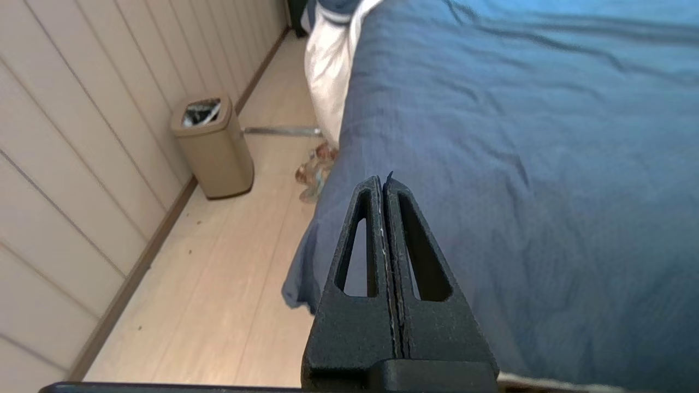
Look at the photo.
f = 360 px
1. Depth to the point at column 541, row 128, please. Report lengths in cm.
39.9cm
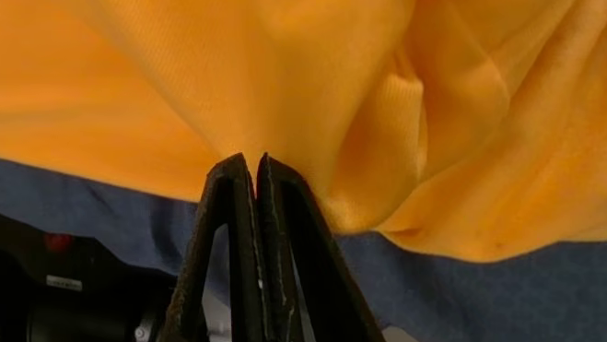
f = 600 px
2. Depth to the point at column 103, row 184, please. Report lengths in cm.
20.6cm
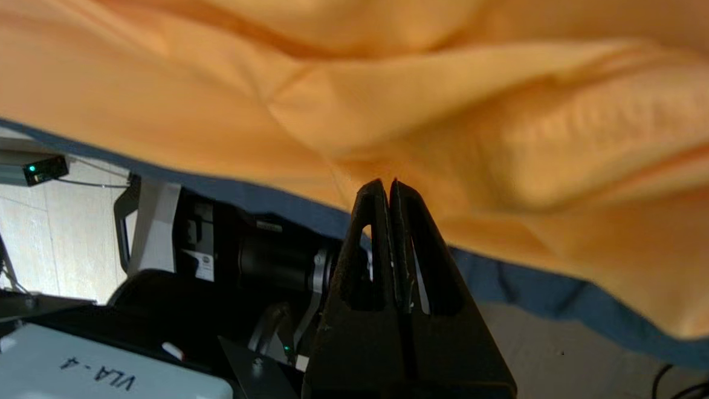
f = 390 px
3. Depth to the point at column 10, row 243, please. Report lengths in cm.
118.1cm
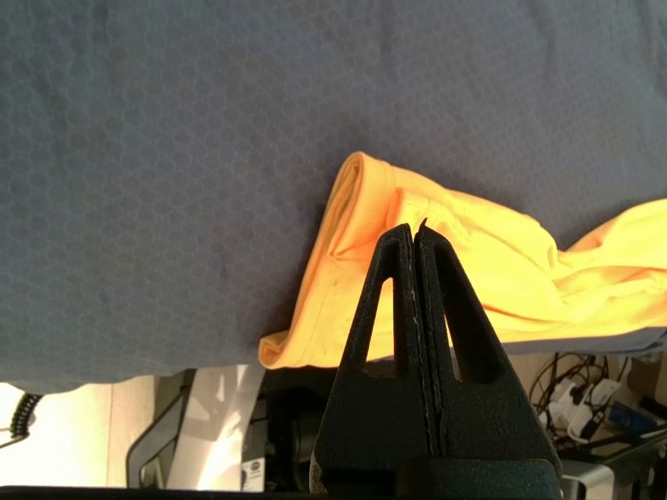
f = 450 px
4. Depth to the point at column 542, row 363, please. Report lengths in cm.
111.6cm
